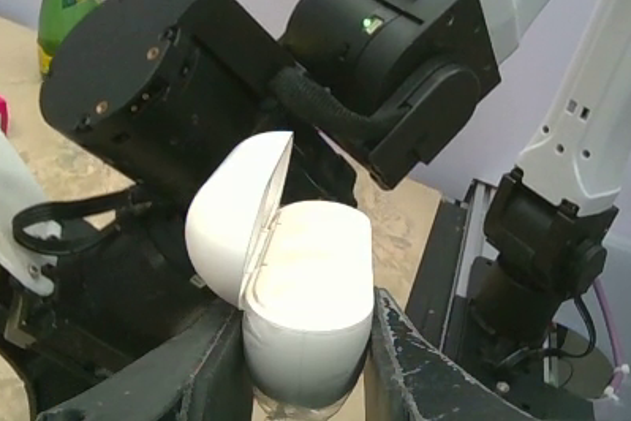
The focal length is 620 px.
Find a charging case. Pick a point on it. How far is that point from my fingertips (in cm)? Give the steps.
Where the fingertips would meet: pixel (309, 303), depth: about 14.8 cm
Charging case: pixel (293, 266), depth: about 12.0 cm
Forward = object depth - fingertip depth = 12.0 - 14.8 = -2.8 cm
Right of the fingertips: about -0.2 cm
Down from the fingertips: about -1.2 cm
Total distance = sqrt(forward^2 + right^2 + down^2) = sqrt((-2.8)^2 + (-0.2)^2 + (-1.2)^2) = 3.1 cm
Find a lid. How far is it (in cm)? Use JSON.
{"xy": [230, 219], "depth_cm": 10.8}
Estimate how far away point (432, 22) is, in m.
0.225
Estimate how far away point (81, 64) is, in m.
0.193
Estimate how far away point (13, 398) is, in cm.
35.1
